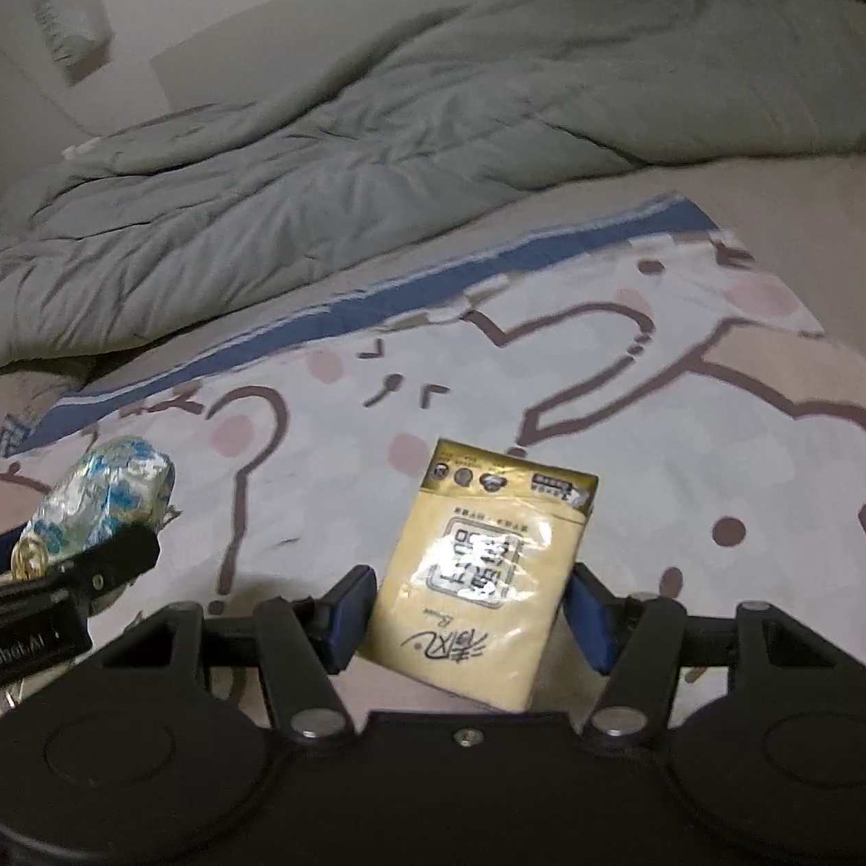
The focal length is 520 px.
Measured from the camera, the closer of the grey duvet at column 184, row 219 and the yellow tissue pack is the yellow tissue pack.
A gripper closing on the yellow tissue pack needs an opening of about 4 cm.
The actual distance between the grey duvet at column 184, row 219 and the yellow tissue pack at column 487, row 549 is close to 70 cm.
Physically, the yellow tissue pack is about 6 cm in length.
